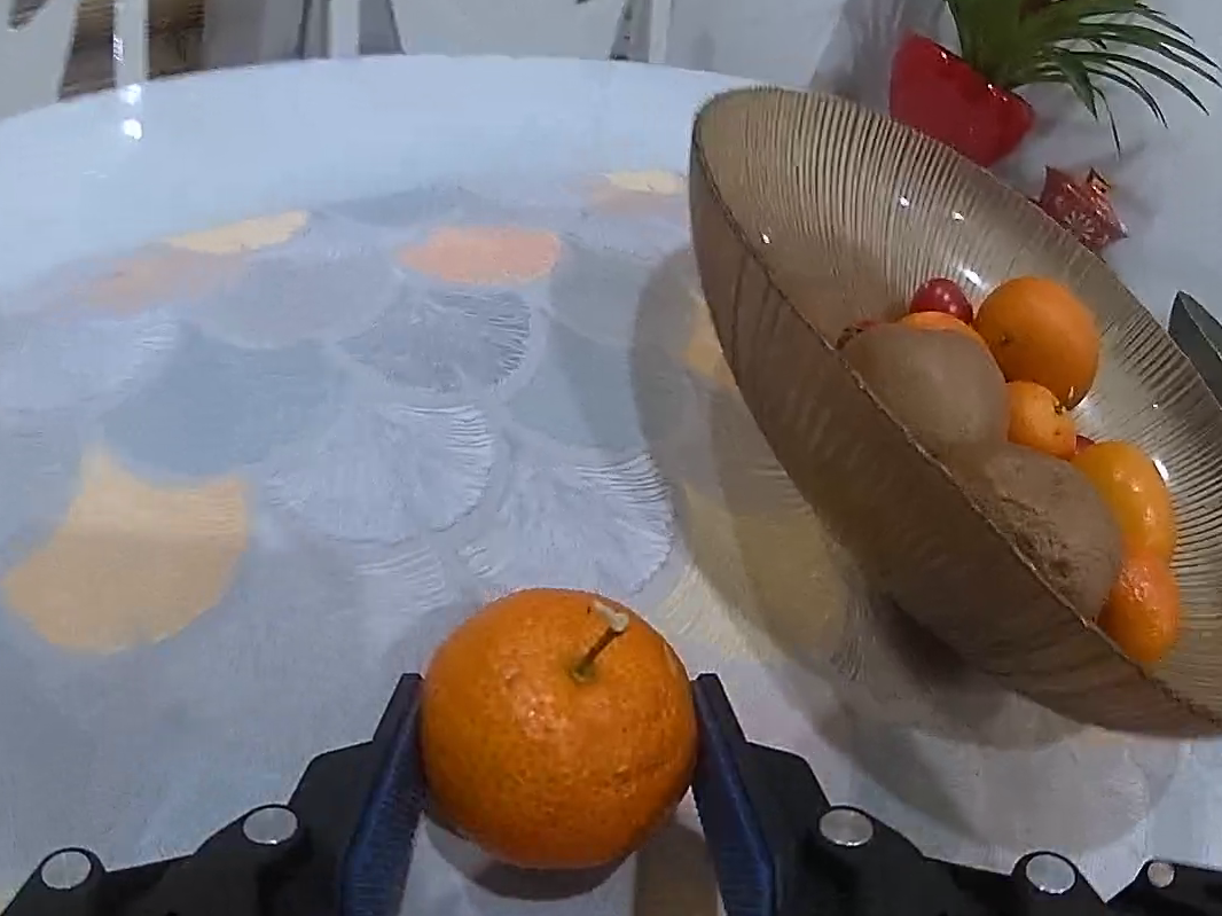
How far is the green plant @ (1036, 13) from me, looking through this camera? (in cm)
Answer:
roughly 39.0 cm
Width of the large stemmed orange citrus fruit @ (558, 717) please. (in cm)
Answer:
roughly 4.1 cm
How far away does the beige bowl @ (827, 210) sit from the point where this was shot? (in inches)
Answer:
roughly 9.6 in
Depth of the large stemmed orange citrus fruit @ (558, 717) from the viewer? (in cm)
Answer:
roughly 9.3 cm
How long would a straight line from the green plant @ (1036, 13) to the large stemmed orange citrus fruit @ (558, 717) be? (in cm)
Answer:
roughly 69.5 cm
